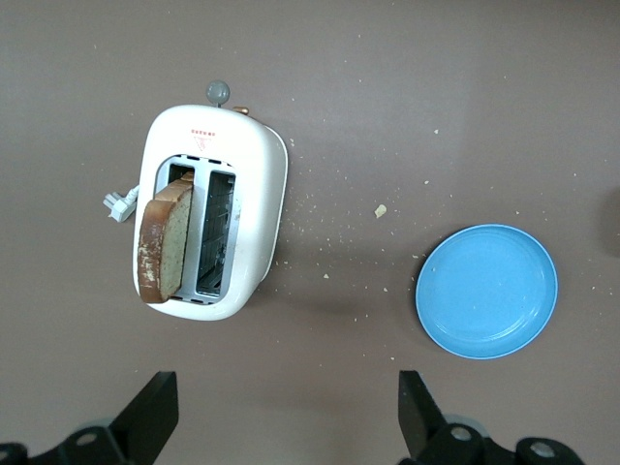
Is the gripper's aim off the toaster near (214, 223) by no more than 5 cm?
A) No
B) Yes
A
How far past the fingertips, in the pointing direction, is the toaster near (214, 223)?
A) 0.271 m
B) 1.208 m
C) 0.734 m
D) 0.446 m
A
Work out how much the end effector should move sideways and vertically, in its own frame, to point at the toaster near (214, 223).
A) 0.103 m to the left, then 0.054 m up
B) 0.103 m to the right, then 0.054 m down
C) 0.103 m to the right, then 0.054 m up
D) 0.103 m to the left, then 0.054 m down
A
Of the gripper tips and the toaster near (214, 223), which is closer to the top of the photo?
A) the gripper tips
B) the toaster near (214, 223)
B
